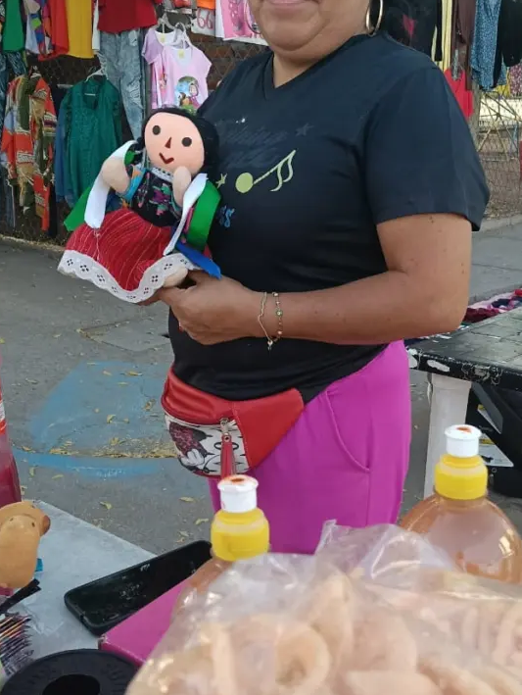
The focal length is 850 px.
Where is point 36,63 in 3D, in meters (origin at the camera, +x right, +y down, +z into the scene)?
(-2.13, -2.70, 8.23)

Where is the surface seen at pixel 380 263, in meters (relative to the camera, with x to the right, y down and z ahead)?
(0.21, -0.15, 1.51)

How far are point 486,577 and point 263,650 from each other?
0.36 meters

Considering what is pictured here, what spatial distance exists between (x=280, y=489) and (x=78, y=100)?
6.38 m

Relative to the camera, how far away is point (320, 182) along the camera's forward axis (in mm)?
1419

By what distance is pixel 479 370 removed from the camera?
320 cm

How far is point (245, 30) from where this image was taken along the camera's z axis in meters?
7.15

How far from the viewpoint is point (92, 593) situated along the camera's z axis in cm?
144

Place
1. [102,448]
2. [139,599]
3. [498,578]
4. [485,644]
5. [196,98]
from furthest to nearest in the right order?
[196,98] → [102,448] → [139,599] → [498,578] → [485,644]

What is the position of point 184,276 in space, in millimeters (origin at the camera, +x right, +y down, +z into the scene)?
(-138, -127, 1541)

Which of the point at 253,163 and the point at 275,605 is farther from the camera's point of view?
the point at 253,163

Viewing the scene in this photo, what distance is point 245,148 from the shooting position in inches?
60.2

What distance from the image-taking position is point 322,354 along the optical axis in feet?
5.16

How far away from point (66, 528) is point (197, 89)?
228 inches

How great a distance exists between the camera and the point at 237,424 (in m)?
1.57

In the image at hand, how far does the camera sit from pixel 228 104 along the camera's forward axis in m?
1.69

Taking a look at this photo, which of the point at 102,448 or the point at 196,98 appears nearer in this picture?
the point at 102,448

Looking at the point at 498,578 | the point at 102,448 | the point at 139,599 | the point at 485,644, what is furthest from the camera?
the point at 102,448

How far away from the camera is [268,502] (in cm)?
165

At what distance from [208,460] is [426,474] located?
215cm

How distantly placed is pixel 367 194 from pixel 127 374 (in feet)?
13.1

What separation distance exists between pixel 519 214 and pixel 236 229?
1006cm

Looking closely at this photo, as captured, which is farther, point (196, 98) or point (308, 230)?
point (196, 98)
